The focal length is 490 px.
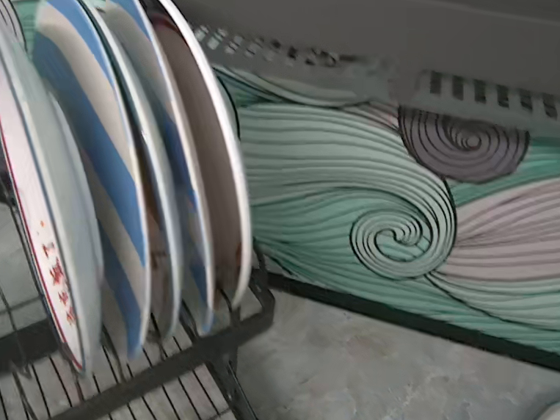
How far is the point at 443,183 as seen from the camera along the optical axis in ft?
1.755

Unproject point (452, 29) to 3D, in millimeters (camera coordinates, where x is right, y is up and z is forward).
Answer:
(95, 93, 283)

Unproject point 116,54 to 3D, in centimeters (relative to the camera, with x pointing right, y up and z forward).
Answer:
(-7.4, 6.5, 22.1)

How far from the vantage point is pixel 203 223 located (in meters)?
0.228

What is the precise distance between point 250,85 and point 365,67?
0.235 m

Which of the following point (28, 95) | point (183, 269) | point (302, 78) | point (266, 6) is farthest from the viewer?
point (302, 78)

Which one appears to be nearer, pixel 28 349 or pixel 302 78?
pixel 302 78

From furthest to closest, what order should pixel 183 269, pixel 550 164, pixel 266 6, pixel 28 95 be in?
pixel 550 164 > pixel 266 6 > pixel 183 269 > pixel 28 95

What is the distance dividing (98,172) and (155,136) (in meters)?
0.044

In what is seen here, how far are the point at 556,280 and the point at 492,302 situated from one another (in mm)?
73

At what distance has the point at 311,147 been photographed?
55.2 centimetres

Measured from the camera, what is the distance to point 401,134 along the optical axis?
514 millimetres

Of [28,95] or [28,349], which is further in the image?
[28,349]

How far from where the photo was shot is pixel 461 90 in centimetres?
30.3

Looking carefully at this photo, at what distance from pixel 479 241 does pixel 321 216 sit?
0.581 ft

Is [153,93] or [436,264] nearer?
[153,93]

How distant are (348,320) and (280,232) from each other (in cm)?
13.3

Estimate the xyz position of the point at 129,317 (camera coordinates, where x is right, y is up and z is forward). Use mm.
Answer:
(-76, -52, 247)

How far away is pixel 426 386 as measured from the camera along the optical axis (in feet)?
1.802

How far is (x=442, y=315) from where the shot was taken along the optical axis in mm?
640

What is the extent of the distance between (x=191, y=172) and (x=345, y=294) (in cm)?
47.5

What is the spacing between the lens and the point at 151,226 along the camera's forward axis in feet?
0.762

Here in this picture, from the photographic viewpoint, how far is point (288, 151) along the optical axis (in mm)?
564
